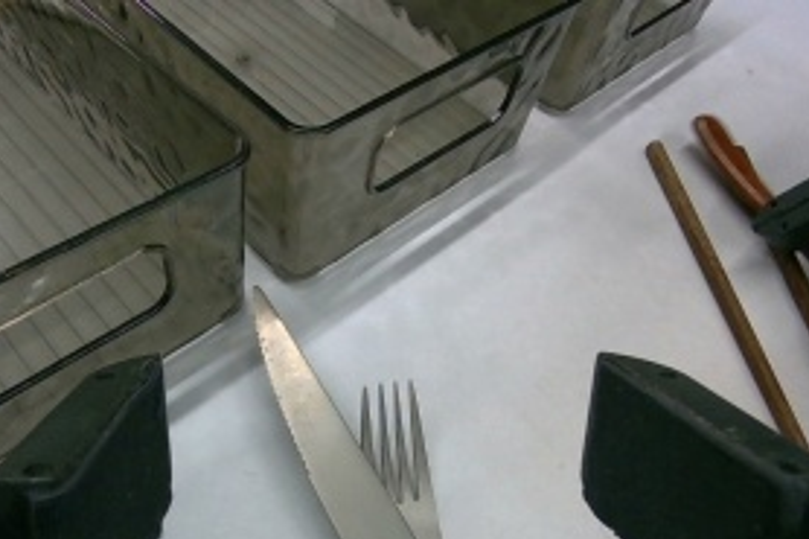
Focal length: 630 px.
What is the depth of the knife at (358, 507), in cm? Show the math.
Real size: about 2.0 cm
Endpoints: (332, 524), (386, 490)
Size in pixels = sqrt((386 - 332)^2 + (524 - 490)^2) = 64 px
Depth = focal length * real size / size in pixels = 630 * 2.0 / 64 = 19.7 cm
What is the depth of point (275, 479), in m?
0.21
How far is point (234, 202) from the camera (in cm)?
19.4
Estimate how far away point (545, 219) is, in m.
0.29
